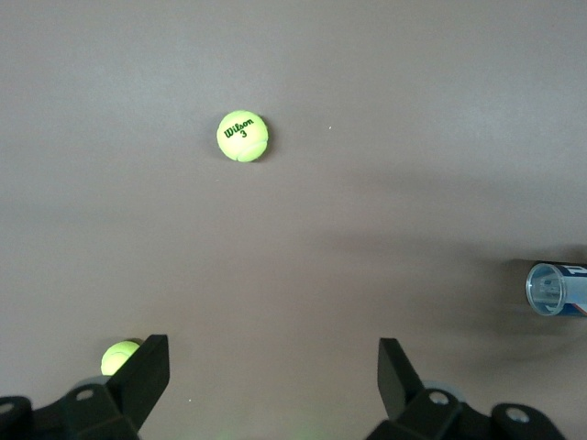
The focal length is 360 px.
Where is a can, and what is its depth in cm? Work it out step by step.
Pixel: (555, 284)
Opposite edges: (555, 315), (557, 263)
Span in pixels = √((557 - 555)² + (315 - 263)²) = 52 px
Real span ≈ 7.4 cm
Depth = focal length × real span / span in pixels = 360 × 7.4 / 52 = 51.2 cm
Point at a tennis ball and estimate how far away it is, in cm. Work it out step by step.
Pixel: (241, 135)
Opposite edges: (216, 136), (267, 136)
Span in pixels = 267 - 216 = 51 px
Real span ≈ 6.7 cm
Depth = focal length × real span / span in pixels = 360 × 6.7 / 51 = 47.3 cm
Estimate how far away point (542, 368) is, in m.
0.602
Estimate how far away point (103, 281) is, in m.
0.586
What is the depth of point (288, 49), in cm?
49.0
